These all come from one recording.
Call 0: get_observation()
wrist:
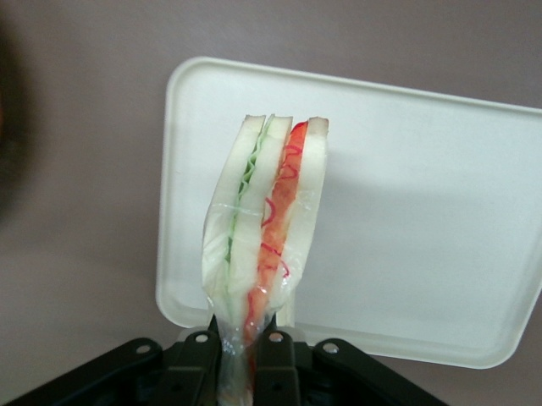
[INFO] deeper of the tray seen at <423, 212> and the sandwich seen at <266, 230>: the tray
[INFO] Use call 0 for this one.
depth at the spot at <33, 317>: 36cm
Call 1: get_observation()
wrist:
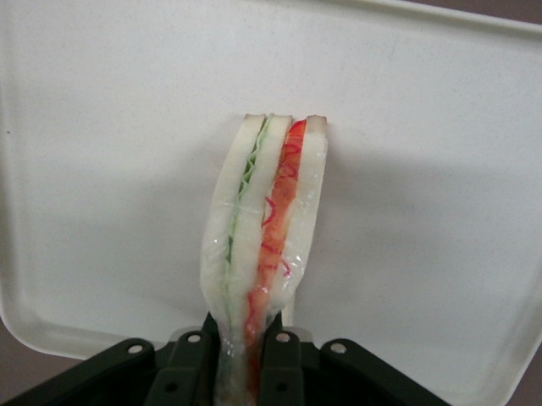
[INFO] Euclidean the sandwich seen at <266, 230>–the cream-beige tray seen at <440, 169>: 13cm
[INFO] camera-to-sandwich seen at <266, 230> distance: 13cm
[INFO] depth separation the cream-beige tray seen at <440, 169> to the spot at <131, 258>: 3cm
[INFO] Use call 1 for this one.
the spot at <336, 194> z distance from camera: 21cm
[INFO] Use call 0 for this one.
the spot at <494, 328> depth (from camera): 35cm
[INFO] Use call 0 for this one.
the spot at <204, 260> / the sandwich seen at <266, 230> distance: 3cm
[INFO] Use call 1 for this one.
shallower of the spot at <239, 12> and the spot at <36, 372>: the spot at <239, 12>
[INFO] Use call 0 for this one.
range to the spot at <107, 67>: 29cm
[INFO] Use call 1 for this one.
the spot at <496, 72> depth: 18cm
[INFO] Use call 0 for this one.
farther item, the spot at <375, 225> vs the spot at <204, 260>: the spot at <375, 225>
